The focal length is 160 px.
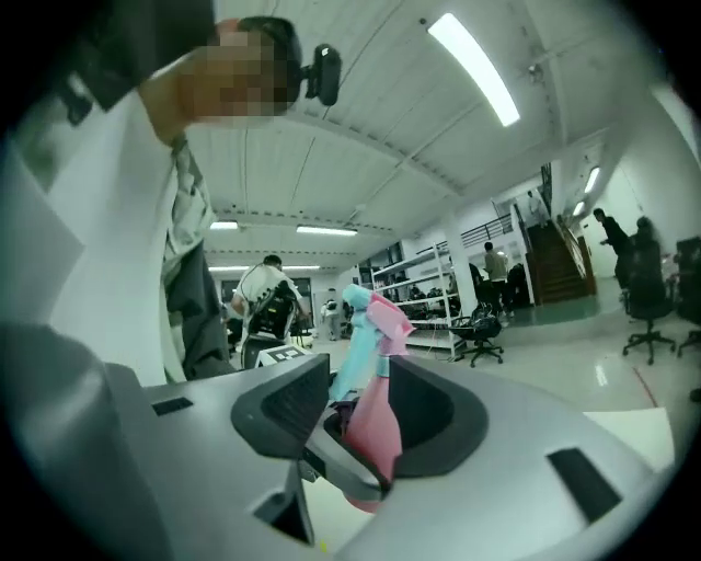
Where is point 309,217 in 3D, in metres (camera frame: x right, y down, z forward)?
(-0.860, -1.153, 3.106)

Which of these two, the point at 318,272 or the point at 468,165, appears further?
the point at 318,272

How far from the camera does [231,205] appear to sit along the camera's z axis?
7.661 feet

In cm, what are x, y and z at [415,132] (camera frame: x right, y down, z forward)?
(73.8, -170.2, 152.3)

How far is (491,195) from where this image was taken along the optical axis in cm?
221.4

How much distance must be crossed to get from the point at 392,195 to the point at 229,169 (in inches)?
100.59

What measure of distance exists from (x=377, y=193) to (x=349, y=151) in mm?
961

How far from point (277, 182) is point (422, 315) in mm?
3585

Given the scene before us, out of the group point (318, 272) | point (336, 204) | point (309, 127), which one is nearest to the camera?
point (309, 127)

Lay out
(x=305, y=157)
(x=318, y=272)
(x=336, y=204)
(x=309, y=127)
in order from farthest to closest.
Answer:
1. (x=318, y=272)
2. (x=336, y=204)
3. (x=305, y=157)
4. (x=309, y=127)

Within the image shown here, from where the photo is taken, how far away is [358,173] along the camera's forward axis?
7.131ft

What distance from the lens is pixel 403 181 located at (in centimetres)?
236.8

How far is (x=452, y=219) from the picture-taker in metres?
2.871

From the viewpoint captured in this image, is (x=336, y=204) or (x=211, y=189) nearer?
(x=211, y=189)

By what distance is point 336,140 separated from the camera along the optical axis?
1500mm

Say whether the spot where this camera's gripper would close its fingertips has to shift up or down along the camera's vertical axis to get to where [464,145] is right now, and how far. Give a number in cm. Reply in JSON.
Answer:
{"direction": "up", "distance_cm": 182.8}

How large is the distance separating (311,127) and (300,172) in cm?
78.0

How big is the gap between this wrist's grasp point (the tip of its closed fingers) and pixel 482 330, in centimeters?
265.0

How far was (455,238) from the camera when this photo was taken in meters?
2.857

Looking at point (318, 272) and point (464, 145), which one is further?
point (318, 272)

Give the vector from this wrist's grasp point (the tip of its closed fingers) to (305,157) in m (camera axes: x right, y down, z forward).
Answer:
(-0.598, -1.549, 1.677)

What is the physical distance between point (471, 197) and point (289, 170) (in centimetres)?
305.1

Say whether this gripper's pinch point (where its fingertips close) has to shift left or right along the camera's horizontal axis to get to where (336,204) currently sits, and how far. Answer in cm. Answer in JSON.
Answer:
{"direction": "left", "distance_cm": 28.7}

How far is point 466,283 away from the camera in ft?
8.741

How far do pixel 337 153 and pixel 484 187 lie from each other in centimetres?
254.7

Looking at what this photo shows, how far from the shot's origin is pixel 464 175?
2.256 metres

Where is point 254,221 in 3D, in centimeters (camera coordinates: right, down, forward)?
(-181.8, -100.0, 272.2)
